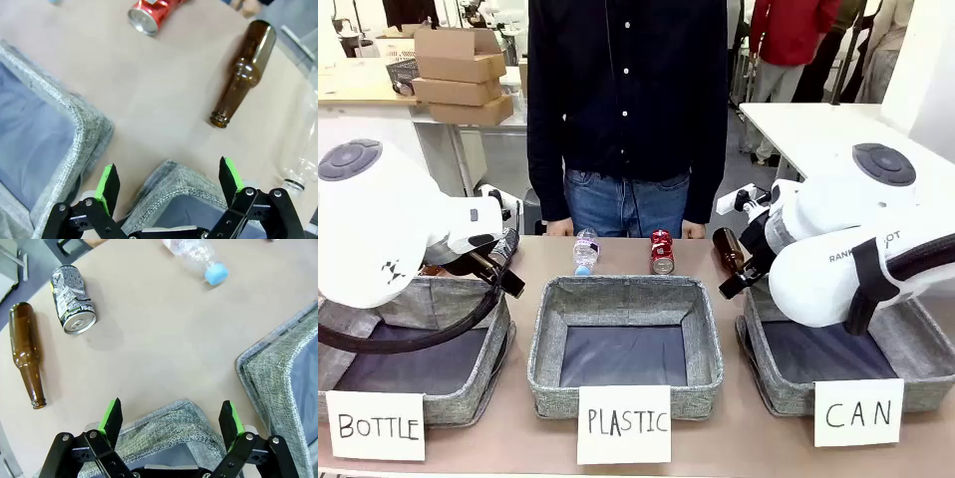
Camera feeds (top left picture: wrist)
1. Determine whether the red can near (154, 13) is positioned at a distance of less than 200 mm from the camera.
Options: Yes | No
No
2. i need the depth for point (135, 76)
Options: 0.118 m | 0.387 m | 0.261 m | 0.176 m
0.261 m
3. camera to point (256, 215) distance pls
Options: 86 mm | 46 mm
86 mm
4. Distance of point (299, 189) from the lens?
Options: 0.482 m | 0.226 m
0.226 m
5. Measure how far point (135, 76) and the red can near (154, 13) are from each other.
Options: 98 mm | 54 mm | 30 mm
98 mm
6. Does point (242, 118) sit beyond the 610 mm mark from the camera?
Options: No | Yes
No
